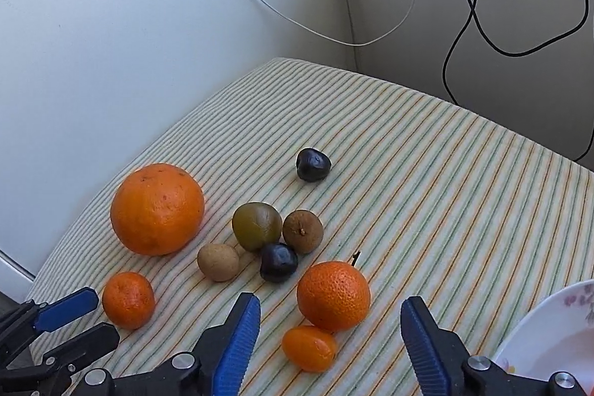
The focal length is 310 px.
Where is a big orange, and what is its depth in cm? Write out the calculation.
Position in the image: (332, 292)
Endpoints: (297, 301), (370, 290)
Size in the image = √((370 − 297)² + (301 − 290)²) = 74 px
Real size ≈ 3.6 cm
Depth = focal length × real size / size in the image = 310 × 3.6 / 74 = 15.1 cm
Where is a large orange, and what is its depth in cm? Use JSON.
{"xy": [158, 205], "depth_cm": 18.2}
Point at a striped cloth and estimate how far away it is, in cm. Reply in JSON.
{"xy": [458, 212], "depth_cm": 19.3}
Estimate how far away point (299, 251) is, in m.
0.186
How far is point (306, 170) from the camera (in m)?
0.221
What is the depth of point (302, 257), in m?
0.194
